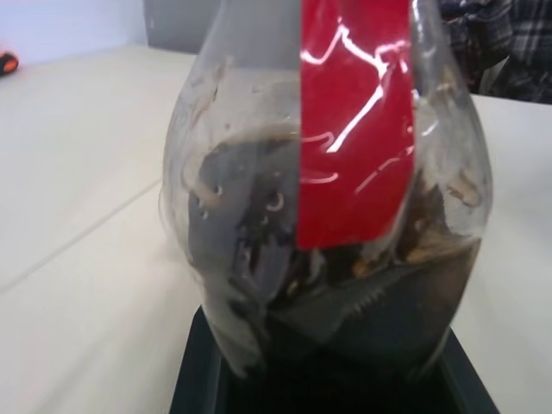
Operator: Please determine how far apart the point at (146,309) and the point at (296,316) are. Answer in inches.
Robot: roughly 4.9 in
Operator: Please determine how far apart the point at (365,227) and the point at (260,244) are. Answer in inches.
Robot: roughly 1.0 in
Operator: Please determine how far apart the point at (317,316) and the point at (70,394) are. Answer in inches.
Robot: roughly 4.7 in
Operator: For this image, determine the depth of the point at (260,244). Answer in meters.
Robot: roughly 0.078 m
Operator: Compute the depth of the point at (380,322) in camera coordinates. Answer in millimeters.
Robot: roughly 64 mm
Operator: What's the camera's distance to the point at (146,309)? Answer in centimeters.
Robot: roughly 16.5 cm
